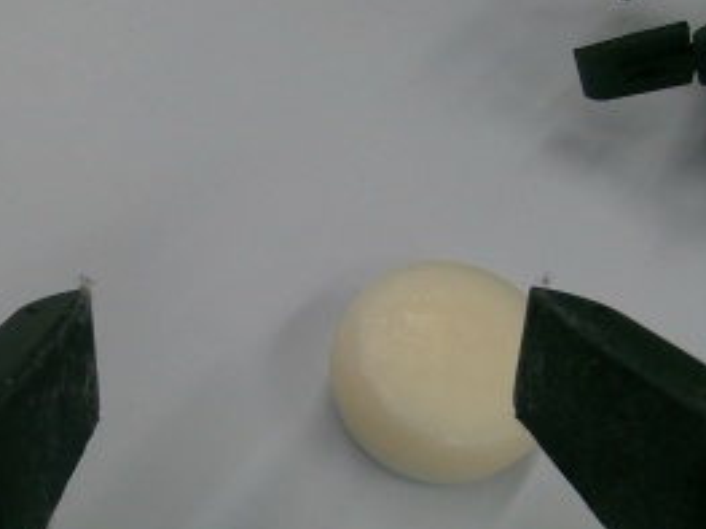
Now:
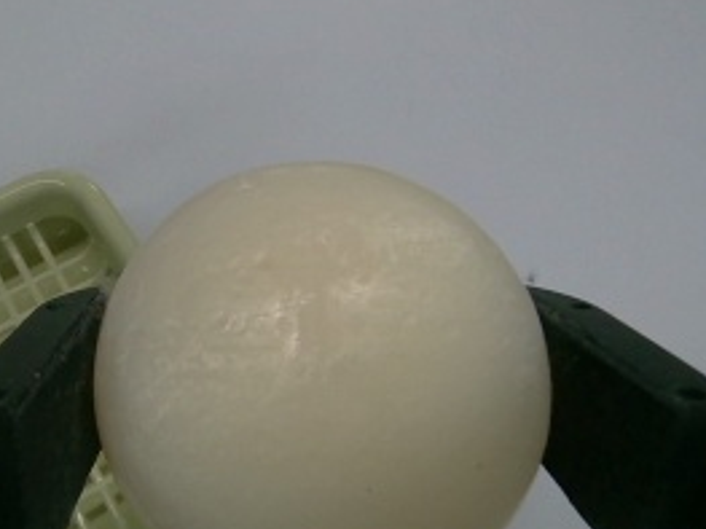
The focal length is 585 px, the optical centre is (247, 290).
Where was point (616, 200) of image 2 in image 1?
[149, 282]
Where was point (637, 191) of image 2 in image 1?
[172, 269]
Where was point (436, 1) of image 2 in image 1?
[3, 119]
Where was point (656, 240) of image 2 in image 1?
[184, 315]
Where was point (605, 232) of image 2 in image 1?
[133, 319]
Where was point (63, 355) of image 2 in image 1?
on the gripper
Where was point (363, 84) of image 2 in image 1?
out of view
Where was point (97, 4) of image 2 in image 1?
out of view
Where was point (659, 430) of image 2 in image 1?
on the gripper
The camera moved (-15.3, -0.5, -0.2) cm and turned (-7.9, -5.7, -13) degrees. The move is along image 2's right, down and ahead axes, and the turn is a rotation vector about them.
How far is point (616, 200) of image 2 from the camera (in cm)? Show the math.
Same point in image 1: (149, 282)
Lens distortion: small
Without the rotation = (149, 282) rotated by (7.9, 5.7, 13) degrees = (220, 186)
Disparity in x = 220 - 616 = -396 px
Pixels from centre = 220 - 247 = -27 px
Depth = (focal length · move right - pixels from centre · move ahead) / disparity = (585 · (-15.3) - (-27) · (-0.2)) / (-396) = (-8950.5 - 5.4) / (-396) = -8955.9 / (-396) = 22.6 cm
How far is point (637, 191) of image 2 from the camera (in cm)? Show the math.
Same point in image 1: (172, 269)
Lens distortion: small
Without the rotation = (172, 269) rotated by (7.9, 5.7, 13) degrees = (245, 178)
Disparity in x = 245 - 637 = -392 px
Pixels from centre = 245 - 247 = -2 px
Depth = (focal length · move right - pixels from centre · move ahead) / disparity = (585 · (-15.3) - (-2) · (-0.2)) / (-392) = (-8950.5 - 0.4) / (-392) = -8950.9 / (-392) = 22.8 cm
